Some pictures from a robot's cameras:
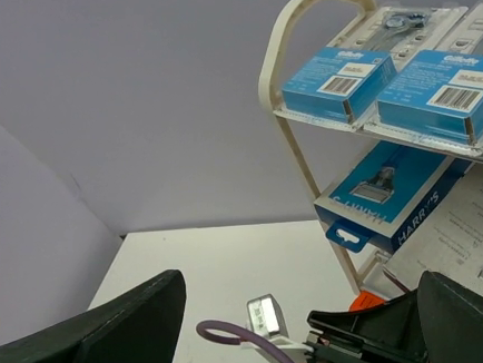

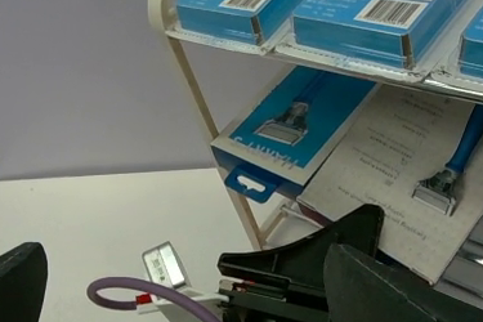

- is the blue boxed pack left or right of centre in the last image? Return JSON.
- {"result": "right"}
